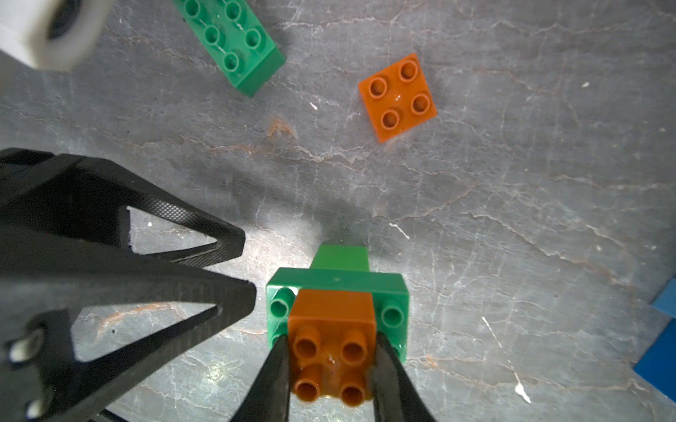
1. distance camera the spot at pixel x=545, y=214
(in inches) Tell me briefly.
It's about 5.6in away.
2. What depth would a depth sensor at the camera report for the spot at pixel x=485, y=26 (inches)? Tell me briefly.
I'd say 5.1in.
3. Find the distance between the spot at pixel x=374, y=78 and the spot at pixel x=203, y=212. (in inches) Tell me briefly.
approx 4.4in
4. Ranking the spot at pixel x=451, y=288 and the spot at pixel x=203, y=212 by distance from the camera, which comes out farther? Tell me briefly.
The spot at pixel x=451, y=288.
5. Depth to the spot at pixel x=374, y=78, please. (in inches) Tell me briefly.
Somewhere near 4.7in.
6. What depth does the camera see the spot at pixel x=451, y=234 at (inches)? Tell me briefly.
Close to 5.9in.
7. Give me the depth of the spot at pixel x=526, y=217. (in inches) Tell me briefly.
It's about 5.6in away.
